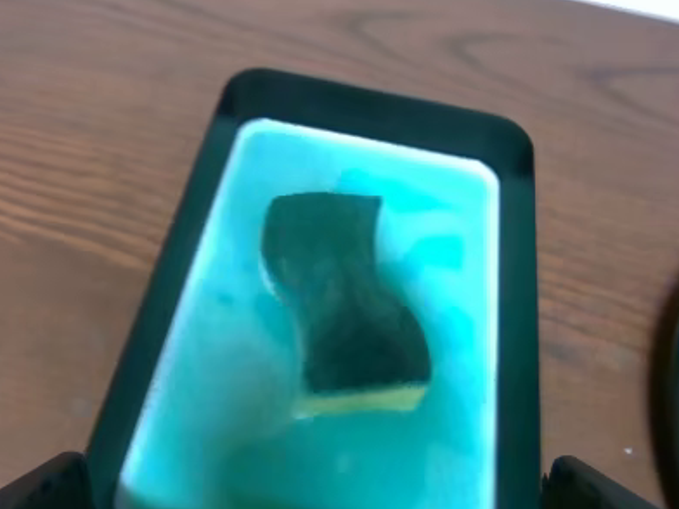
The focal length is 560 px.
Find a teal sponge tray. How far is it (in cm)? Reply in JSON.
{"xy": [316, 451], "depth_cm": 26.7}
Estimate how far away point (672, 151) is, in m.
0.401
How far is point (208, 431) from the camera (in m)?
0.265
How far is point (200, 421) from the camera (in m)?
0.267
